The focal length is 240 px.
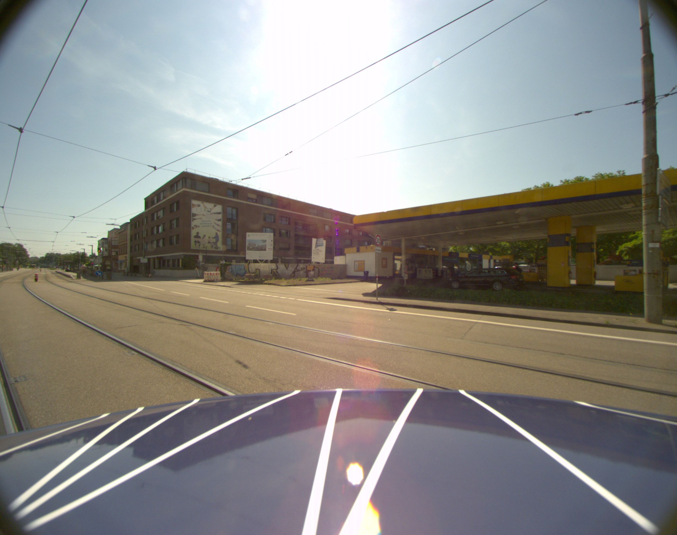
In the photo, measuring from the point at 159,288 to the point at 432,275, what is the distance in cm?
2668

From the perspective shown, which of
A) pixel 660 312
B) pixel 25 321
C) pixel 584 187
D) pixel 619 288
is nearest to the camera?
pixel 25 321

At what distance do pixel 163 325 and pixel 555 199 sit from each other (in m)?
17.0

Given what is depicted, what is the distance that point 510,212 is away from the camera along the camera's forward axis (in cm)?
1385

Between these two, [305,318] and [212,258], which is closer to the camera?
[305,318]

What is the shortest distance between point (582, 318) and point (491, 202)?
7382 millimetres

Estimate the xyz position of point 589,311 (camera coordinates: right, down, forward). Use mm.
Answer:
(9552, 1590, 9078)

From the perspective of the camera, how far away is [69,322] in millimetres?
7214

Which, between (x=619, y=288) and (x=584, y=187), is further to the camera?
(x=619, y=288)

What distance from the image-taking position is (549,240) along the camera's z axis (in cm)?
1522

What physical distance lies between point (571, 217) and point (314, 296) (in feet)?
54.3

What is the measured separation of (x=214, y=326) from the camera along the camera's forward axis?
689 cm

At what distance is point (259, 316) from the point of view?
825 cm

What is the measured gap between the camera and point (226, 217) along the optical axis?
143 ft

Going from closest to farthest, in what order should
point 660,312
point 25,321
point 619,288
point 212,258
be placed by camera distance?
point 25,321 → point 660,312 → point 619,288 → point 212,258

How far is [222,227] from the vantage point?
1702 inches

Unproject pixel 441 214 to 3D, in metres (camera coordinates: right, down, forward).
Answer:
(6.33, -3.47, 14.74)

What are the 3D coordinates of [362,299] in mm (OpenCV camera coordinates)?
(1255, 1577, 12940)

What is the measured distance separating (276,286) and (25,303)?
1335 centimetres

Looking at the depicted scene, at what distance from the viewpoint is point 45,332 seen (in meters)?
6.05

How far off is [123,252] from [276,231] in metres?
54.8

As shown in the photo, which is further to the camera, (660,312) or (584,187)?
(584,187)

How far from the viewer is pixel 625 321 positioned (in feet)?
23.7
